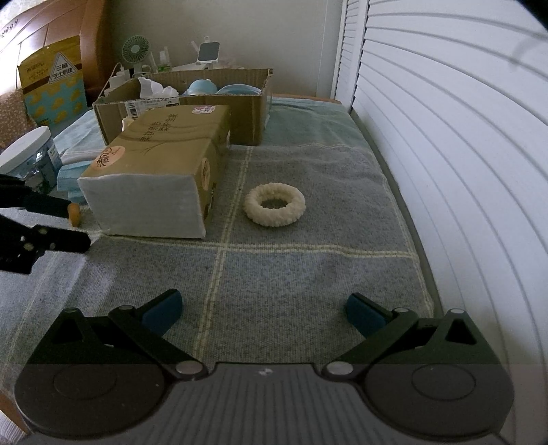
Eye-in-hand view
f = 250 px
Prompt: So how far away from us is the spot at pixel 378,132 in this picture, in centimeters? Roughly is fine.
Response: 32 centimeters.

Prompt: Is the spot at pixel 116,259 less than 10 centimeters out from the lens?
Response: No.

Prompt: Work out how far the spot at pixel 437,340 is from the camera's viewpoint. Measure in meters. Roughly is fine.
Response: 0.06 meters.

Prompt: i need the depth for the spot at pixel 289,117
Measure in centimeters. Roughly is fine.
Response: 34 centimeters.

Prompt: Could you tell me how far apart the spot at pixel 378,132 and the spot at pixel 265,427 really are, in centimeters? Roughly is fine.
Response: 37 centimeters.

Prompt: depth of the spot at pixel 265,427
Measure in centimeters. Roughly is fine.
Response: 4 centimeters.

